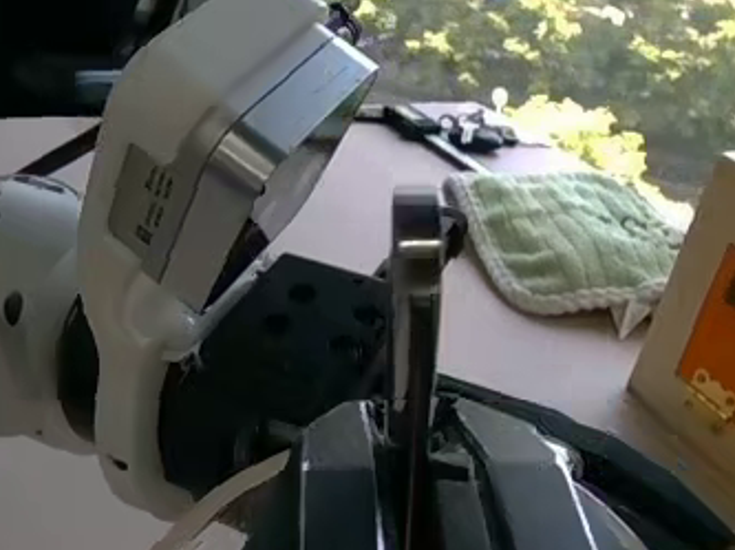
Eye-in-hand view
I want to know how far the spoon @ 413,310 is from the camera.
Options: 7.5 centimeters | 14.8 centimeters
7.5 centimeters
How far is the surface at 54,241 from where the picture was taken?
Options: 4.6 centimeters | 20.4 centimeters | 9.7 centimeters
20.4 centimeters
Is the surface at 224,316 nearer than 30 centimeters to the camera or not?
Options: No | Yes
Yes
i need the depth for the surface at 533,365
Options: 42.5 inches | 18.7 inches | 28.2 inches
18.7 inches
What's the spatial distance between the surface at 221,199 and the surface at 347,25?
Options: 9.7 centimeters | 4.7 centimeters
4.7 centimeters
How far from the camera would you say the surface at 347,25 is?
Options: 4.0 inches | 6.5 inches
6.5 inches
